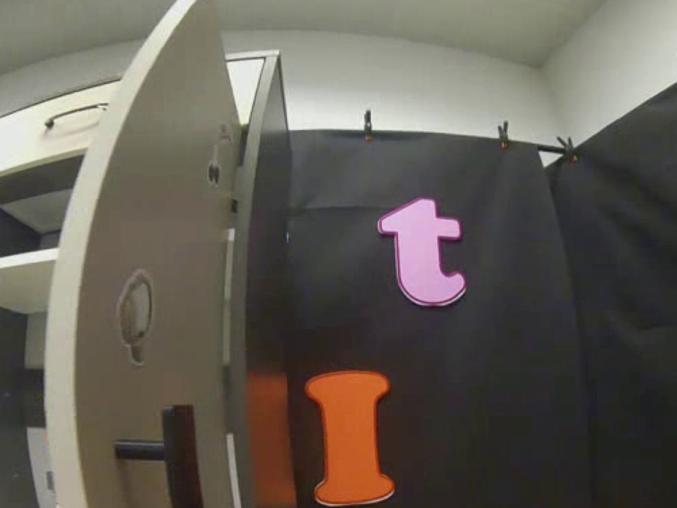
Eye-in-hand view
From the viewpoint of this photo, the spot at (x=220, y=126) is three hundred ninety-nine millimetres away.
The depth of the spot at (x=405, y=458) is seven hundred fifty-nine millimetres.
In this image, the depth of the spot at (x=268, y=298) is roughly five hundred sixty-four millimetres.
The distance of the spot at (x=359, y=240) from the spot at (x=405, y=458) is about five hundred forty-one millimetres.
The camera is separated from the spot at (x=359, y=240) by nine hundred seventy millimetres.
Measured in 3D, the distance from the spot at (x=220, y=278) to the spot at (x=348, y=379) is five hundred six millimetres.
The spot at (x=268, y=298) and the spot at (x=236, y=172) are one hundred ninety-four millimetres apart.
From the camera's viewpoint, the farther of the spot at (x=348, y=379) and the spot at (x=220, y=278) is the spot at (x=348, y=379).
